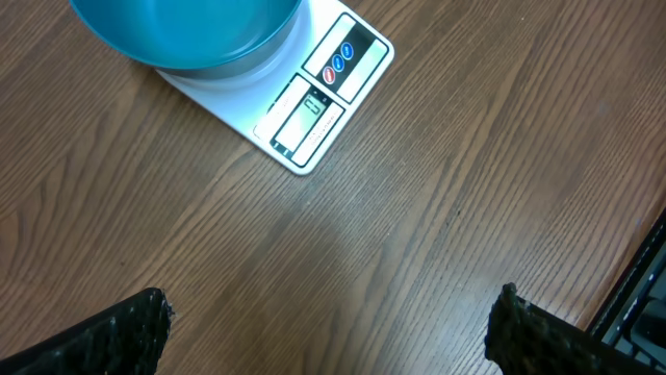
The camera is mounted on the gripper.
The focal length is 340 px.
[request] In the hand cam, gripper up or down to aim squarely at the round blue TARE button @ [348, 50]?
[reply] up
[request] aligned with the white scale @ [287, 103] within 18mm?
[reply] nope
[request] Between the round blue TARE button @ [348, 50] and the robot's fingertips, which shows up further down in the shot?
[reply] the robot's fingertips
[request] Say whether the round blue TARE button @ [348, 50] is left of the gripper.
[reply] nope
